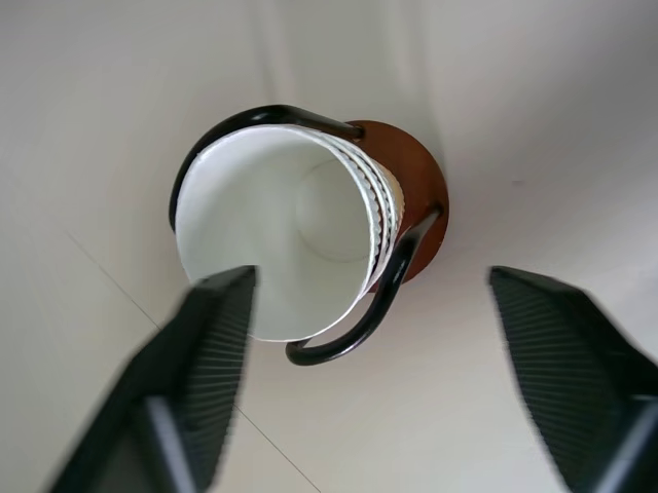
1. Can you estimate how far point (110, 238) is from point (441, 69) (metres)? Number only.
0.274
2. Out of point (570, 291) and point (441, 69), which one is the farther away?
point (441, 69)
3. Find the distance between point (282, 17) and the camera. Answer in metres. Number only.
0.240
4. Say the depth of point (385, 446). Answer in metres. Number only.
0.276
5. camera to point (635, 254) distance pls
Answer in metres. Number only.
0.207
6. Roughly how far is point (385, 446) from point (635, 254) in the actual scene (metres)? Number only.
0.193
